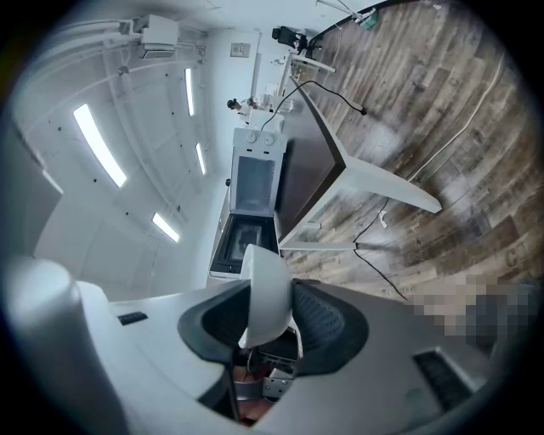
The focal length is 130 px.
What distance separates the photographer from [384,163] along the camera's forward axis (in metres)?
0.730

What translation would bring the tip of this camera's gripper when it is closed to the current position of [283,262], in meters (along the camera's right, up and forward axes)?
(0.016, 0.010, 0.006)

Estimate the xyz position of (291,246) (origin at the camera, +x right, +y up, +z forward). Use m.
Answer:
(0.128, -0.215, 0.855)

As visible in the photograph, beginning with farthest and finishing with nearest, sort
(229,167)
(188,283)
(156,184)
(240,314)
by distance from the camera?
1. (229,167)
2. (188,283)
3. (156,184)
4. (240,314)

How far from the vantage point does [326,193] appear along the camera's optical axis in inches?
10.96

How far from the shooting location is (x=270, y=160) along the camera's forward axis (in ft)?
1.848

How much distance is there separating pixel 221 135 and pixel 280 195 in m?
4.512

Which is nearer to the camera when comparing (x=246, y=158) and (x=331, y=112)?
(x=246, y=158)

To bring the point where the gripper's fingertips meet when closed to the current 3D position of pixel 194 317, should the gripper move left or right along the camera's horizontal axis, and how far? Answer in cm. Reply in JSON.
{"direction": "left", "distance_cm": 2.9}

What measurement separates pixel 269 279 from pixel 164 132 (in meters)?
3.873

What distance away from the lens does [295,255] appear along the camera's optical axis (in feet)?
7.531

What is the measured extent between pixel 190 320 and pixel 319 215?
172.7cm

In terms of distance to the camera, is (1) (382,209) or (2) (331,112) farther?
(2) (331,112)

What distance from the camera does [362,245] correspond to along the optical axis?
89.8 centimetres

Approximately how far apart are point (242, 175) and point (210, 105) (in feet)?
14.110

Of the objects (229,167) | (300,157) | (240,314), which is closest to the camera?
(240,314)

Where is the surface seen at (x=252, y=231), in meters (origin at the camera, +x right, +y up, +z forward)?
(-0.093, -0.072, 0.560)

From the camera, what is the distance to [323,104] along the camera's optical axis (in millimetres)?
1519

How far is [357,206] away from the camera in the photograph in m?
0.998

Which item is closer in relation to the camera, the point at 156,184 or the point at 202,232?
the point at 156,184

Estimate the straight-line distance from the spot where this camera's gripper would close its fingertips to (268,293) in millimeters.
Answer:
19

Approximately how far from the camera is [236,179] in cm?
58.5

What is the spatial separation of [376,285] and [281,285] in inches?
41.03

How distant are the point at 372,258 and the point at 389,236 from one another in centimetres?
21.4

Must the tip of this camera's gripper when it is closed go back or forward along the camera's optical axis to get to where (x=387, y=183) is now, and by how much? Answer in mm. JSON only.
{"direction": "forward", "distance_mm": 137}

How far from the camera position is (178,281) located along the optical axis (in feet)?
9.123

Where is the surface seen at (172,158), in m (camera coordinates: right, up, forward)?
(-2.699, 1.522, 2.744)
